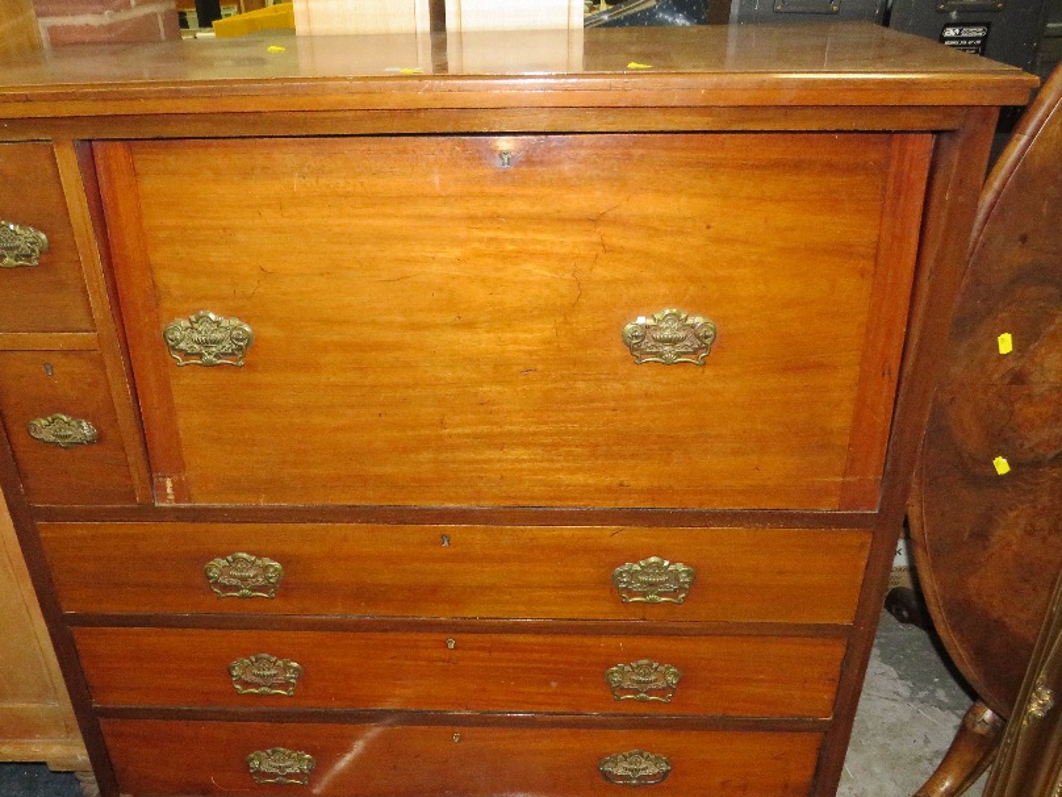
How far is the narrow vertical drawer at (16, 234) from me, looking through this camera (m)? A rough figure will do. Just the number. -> 1.2
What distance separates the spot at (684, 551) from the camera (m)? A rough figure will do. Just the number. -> 1.3
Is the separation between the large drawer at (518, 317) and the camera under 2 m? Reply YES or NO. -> YES
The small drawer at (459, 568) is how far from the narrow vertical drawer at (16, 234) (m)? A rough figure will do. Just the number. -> 0.6
